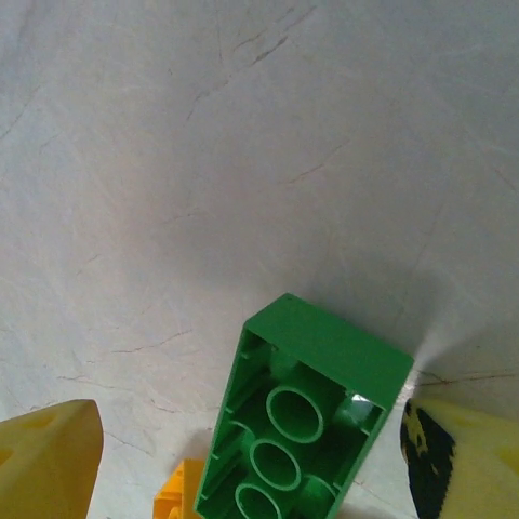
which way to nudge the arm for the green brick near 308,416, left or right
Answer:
Right.
